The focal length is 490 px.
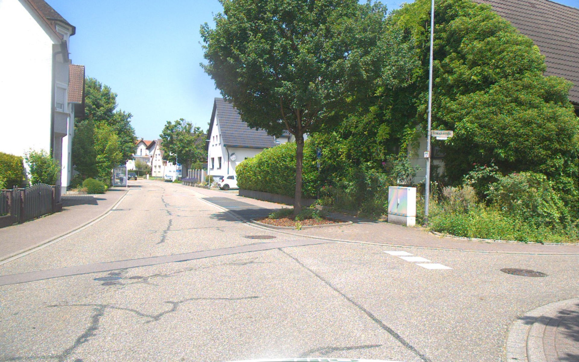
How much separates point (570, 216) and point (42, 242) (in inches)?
551

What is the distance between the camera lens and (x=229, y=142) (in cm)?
5144

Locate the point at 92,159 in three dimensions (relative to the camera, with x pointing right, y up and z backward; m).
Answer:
(-16.89, 1.46, -40.74)

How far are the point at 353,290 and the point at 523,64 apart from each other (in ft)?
35.7

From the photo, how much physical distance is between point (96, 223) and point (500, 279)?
477 inches

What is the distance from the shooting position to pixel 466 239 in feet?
41.5

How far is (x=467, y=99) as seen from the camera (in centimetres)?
1502

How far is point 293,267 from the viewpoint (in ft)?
27.0

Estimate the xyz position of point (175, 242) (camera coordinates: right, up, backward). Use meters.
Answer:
(-2.73, -1.40, -11.17)

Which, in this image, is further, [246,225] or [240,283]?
[246,225]

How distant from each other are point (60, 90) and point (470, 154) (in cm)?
1882

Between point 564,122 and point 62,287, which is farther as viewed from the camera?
point 564,122

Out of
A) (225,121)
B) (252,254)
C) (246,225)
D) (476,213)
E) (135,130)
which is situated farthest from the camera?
(135,130)

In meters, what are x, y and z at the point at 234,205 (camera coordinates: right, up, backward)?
(-3.01, -1.30, -24.45)

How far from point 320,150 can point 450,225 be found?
10.6 meters

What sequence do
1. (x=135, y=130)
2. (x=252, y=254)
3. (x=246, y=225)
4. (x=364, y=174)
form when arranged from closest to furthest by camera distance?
(x=252, y=254) < (x=246, y=225) < (x=364, y=174) < (x=135, y=130)

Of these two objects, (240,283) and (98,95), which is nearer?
(240,283)

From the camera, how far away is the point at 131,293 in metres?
6.36

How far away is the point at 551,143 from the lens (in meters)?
13.7

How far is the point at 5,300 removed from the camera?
604cm

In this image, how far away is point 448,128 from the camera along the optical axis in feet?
52.1

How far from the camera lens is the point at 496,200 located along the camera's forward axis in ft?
48.0

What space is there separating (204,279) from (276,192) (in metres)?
22.0
